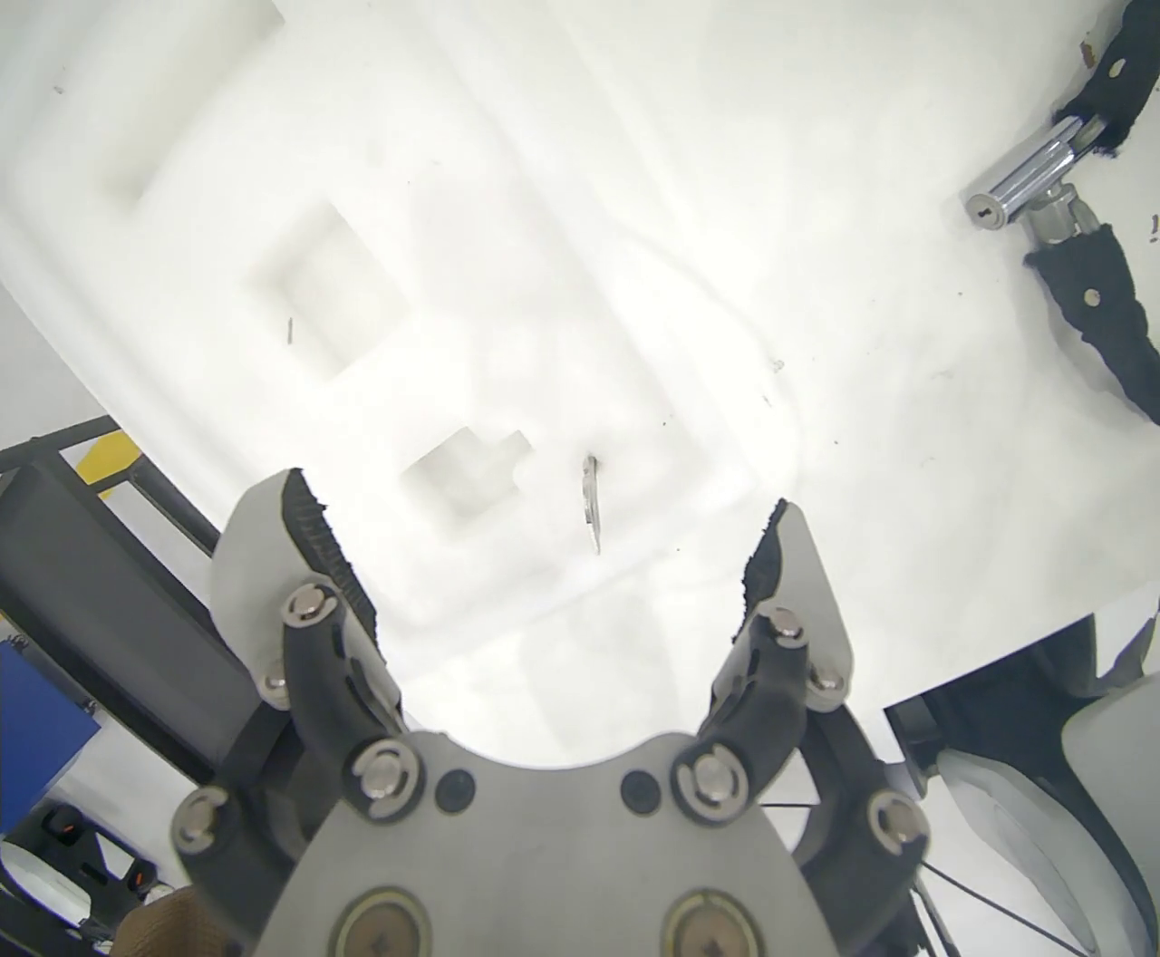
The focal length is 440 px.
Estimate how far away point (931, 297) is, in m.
0.18
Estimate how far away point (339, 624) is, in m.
0.08
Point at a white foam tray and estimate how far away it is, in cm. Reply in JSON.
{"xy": [228, 161], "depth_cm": 13.6}
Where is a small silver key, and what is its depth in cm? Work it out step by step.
Location: (591, 501)
Opposite edges: (589, 454), (592, 535)
Size in the image = √((592 − 589)² + (535 − 454)²) = 81 px
True size ≈ 3.3 cm
Depth = focal length × true size / size in the image = 440 × 3.3 / 81 = 17.9 cm
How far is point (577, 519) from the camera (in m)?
0.18
